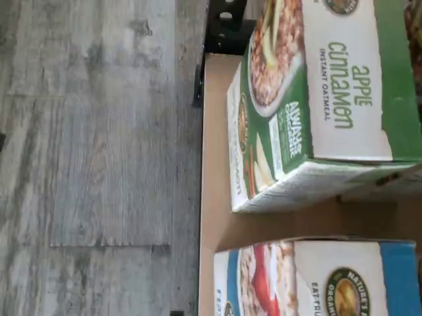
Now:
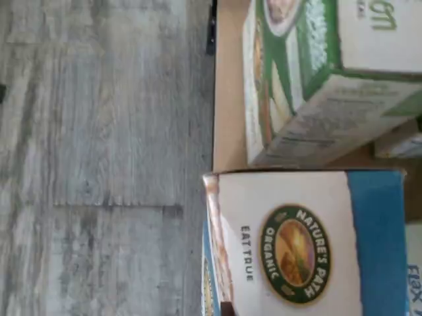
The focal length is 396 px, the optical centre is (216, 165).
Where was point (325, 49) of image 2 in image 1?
[300, 142]
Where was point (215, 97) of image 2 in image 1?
[202, 149]
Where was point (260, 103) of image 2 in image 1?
[245, 162]
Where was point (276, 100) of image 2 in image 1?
[260, 164]
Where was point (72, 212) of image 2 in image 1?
[67, 253]
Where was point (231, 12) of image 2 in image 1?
[216, 75]
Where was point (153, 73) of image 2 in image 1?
[144, 123]
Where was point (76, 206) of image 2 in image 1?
[70, 247]
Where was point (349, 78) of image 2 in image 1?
[318, 163]
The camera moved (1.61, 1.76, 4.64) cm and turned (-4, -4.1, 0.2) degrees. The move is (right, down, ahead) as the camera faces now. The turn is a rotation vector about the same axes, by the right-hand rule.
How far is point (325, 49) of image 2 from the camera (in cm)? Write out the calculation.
Same point in image 1: (300, 142)
Lens distortion: small
With the camera's turn undone = (300, 142) rotated by (4, 4.1, -0.2) degrees = (331, 113)
Parallax in y = 113 − 49 = 64 px
Pixels from centre = 113 − 165 = -52 px
Depth = (focal length × move down − pixels from centre × move ahead) / parallax = (396 × 1.76 − (-52) × 4.64) / 64 = (696.96 − (-241.28)) / 64 = 938.24 / 64 = 14.7 cm
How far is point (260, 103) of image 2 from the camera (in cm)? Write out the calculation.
Same point in image 1: (245, 162)
Lens distortion: small
With the camera's turn undone = (245, 162) rotated by (4, 4.1, -0.2) degrees = (274, 134)
Parallax in y = 134 − 103 = 31 px
Pixels from centre = 134 − 165 = -31 px
Depth = (focal length × move down − pixels from centre × move ahead) / parallax = (396 × 1.76 − (-31) × 4.64) / 31 = (696.96 − (-143.84)) / 31 = 840.8 / 31 = 27.1 cm
